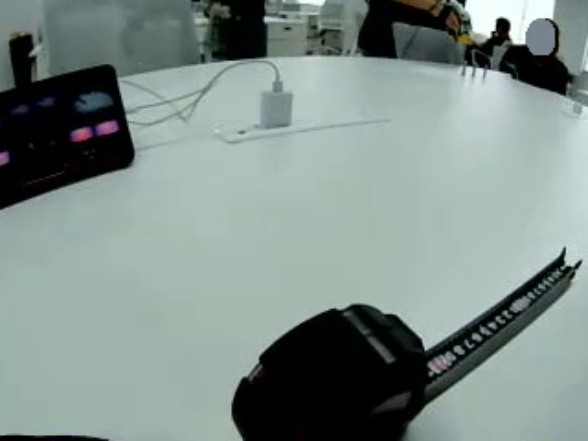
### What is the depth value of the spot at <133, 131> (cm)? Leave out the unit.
55.4

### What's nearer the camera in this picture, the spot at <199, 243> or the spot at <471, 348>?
spot at <471, 348>

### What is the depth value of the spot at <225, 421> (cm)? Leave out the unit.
18.9

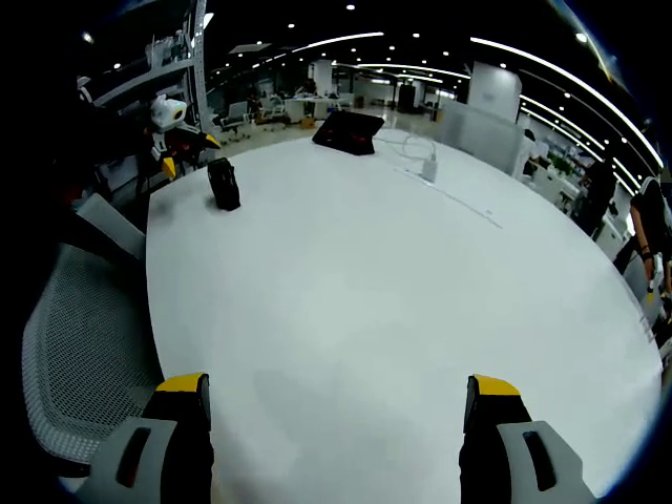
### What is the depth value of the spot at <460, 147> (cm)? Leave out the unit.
89.5

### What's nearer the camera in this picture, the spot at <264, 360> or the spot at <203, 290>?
spot at <264, 360>

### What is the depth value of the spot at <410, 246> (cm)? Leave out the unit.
30.2

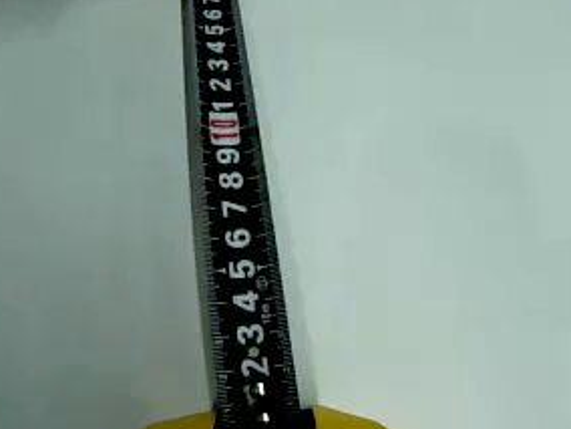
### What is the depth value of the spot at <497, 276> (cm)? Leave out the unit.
14.1

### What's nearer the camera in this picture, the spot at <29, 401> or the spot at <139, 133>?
spot at <29, 401>

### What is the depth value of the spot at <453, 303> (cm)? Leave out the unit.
13.8

